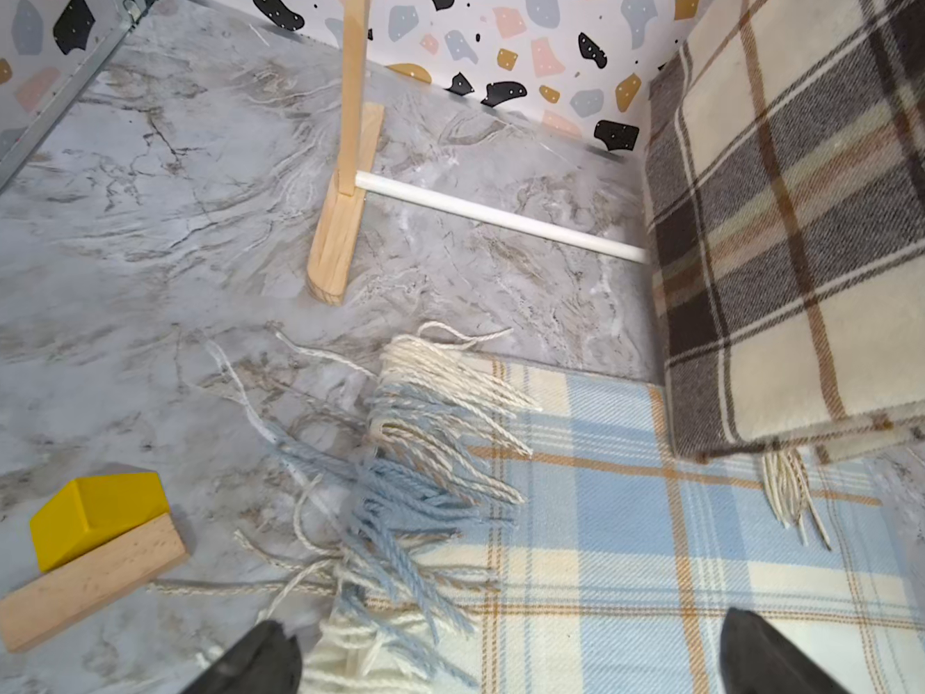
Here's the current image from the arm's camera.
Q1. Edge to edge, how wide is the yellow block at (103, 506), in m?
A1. 0.033 m.

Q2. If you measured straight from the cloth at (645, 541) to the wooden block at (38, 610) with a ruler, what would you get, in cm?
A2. 34.0 cm.

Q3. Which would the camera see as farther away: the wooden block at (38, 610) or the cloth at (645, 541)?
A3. The cloth.

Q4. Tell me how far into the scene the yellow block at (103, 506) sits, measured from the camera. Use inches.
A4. 9.3 in.

